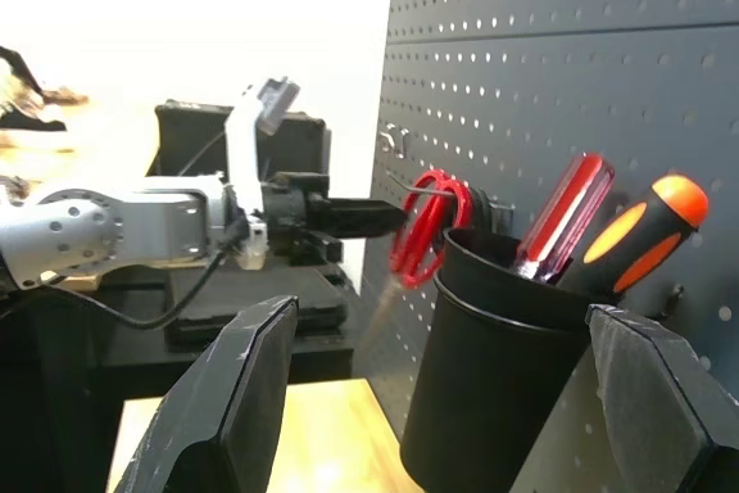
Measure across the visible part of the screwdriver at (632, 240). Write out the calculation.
Actual size ≈ 2.4 cm
Opposite edges: (613, 220), (656, 266)
Apparent size = sqrt((656 - 613)^2 + (266 - 220)^2) = 63 px
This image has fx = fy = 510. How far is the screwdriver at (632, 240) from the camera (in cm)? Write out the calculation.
Distance = focal length * actual size / apparent size = 510 * 2.4 / 63 = 19.4 cm
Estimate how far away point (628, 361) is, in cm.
9.8
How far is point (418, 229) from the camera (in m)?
0.36
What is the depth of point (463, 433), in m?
0.23
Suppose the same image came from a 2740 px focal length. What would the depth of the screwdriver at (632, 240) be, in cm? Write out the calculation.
Distance = focal length * actual size / apparent size = 2740 * 2.4 / 63 = 104.4 cm
